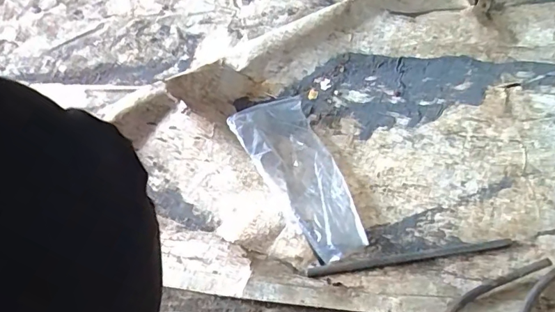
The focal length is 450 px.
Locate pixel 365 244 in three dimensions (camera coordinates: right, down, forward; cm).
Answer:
(13.0, 12.9, 65.7)

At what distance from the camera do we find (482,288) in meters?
0.610

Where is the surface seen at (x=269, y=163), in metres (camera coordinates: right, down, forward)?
(-0.012, 0.011, 0.706)

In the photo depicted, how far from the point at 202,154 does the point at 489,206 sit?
1.499ft

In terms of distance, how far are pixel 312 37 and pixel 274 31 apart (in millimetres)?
77

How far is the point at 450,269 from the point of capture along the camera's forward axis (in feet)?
2.077

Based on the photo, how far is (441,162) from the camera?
0.729 meters

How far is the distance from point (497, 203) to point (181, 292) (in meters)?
0.489

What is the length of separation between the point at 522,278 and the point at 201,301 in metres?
0.445

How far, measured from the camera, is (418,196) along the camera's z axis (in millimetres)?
700

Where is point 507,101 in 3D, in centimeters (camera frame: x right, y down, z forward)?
(41.5, -9.8, 79.6)

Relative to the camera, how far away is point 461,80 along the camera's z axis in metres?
0.831

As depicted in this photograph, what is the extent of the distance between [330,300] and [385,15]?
0.562m

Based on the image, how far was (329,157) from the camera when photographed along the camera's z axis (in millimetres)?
740

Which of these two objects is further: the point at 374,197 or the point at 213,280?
the point at 374,197

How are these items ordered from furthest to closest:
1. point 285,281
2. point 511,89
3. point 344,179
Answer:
1. point 511,89
2. point 344,179
3. point 285,281

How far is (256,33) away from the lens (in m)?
0.907

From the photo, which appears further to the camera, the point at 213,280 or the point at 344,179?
the point at 344,179

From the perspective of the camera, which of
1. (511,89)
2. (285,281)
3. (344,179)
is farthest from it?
(511,89)

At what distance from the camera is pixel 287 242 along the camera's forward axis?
0.662 m

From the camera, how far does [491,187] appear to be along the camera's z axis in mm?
698

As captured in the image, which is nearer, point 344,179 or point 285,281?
point 285,281

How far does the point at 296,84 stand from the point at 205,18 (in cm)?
26.5
